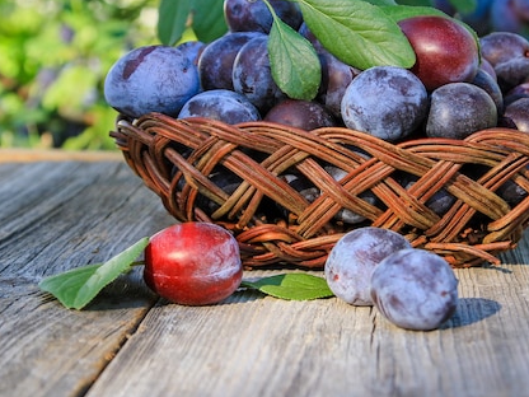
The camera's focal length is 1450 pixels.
Operator: I want to know how far the green leaf located at 356,32 is from the camera. Answer in cm.
Robot: 66 cm
Operator: Would pixel 247,337 be more than 100 cm from the camera in this shot? Yes or no?
Robot: no
Operator: I'd like to know the distance between the plum located at 193,264 and the green leaf located at 356,32. Answer in cm.
Robot: 13 cm
Operator: Depth reading at the plum located at 193,264 (cm)?
Robot: 62 cm
Operator: distance camera the leaf on wooden table located at 90,278
Answer in cm.
Robot: 61 cm
Operator: What's the depth to the wicker basket located at 356,194 (cm)?
Robot: 64 cm
